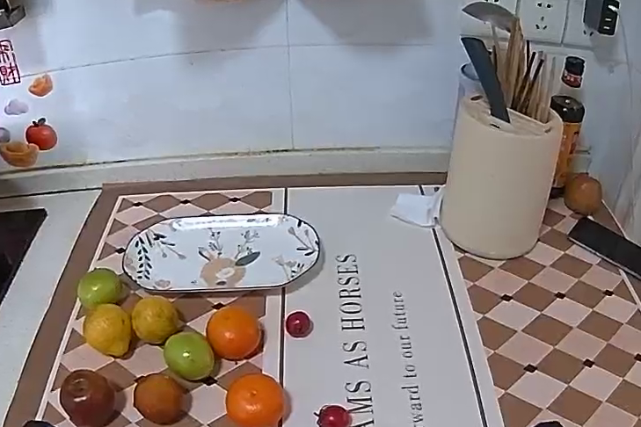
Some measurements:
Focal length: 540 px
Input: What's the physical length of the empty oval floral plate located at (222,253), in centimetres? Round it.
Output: It's about 28 cm long.
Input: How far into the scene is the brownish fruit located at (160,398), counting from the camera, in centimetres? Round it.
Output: 55 cm or so.
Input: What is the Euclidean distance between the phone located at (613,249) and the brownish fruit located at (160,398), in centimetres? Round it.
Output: Best guess: 69 cm.
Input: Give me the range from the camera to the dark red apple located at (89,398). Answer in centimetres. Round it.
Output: Roughly 55 cm.
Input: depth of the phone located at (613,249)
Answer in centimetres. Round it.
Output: Maybe 74 cm.
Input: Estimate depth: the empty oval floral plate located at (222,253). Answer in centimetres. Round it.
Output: 78 cm, roughly.
